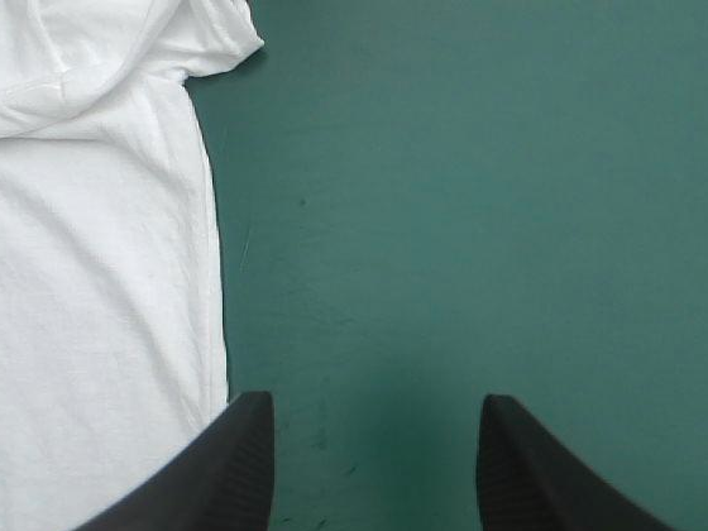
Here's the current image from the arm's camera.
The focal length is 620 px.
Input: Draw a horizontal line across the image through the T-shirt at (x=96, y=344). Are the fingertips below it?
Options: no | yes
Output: yes
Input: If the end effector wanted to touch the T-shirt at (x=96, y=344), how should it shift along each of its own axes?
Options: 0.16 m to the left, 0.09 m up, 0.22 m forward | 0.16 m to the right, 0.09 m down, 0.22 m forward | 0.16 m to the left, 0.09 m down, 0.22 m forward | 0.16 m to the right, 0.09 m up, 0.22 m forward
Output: 0.16 m to the left, 0.09 m down, 0.22 m forward
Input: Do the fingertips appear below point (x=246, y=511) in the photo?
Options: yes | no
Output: no
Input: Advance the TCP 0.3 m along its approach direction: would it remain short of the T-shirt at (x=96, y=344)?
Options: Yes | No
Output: No
